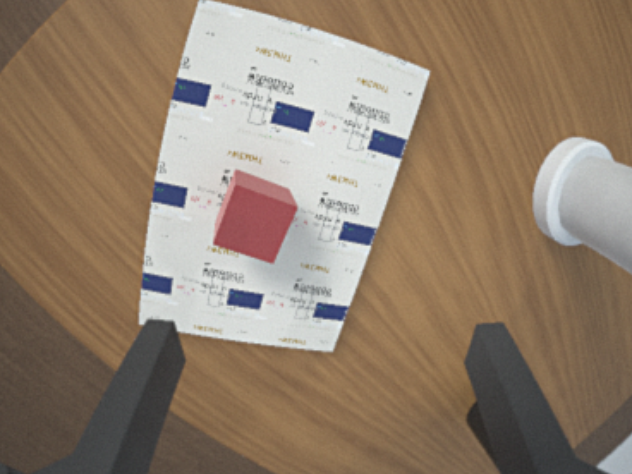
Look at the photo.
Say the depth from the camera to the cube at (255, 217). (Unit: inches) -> The depth is 7.5 in.
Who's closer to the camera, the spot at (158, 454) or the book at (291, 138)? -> The book at (291, 138) is nearer.
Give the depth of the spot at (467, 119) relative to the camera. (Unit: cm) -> I'd estimate 23.9 cm.
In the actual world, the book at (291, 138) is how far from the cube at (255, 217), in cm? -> Around 5.2 cm, point to point.
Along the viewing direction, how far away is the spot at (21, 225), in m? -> The depth is 0.206 m.
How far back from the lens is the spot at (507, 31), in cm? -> I'd say 21.9 cm.
